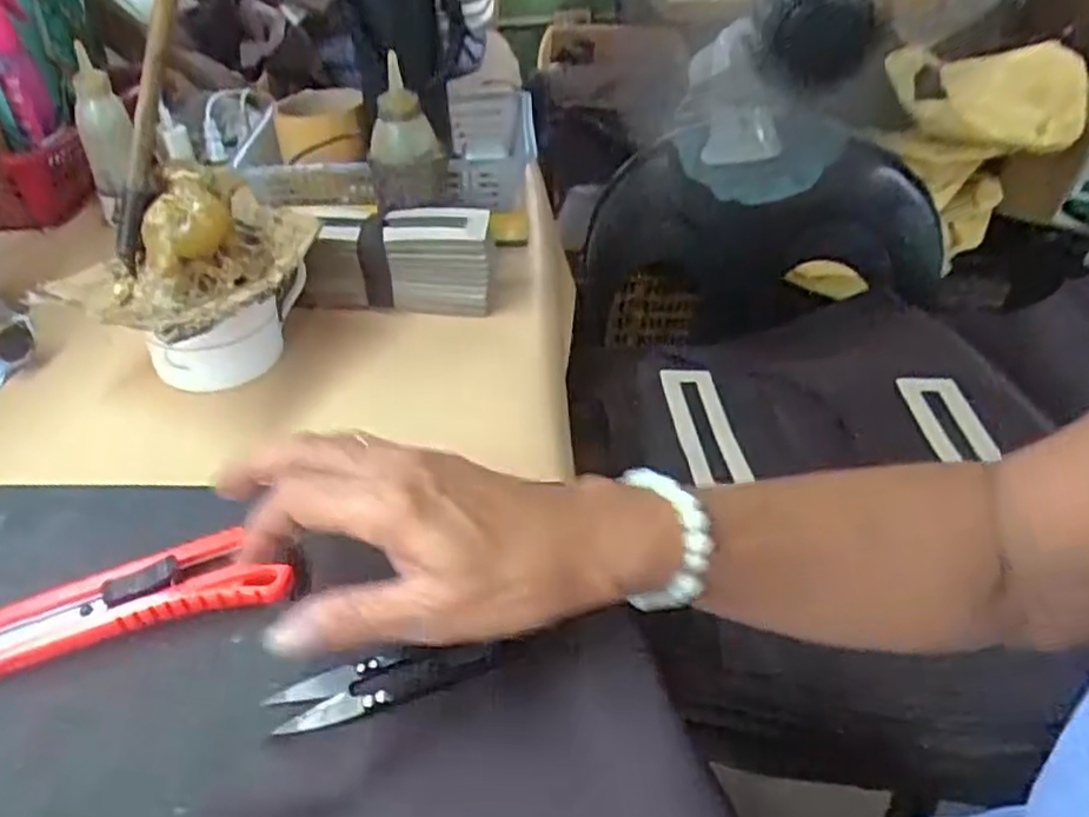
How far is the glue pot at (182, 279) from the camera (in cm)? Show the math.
Edges: (28, 300), (318, 224)
Actual size ≈ 18.6 cm
Apparent size = √((318 − 28)² + (300 − 224)²) = 300 px
Focal length ≈ 790 px
Depth = focal length × actual size ÷ apparent size = 790 × 18.6 ÷ 300 = 49.0 cm
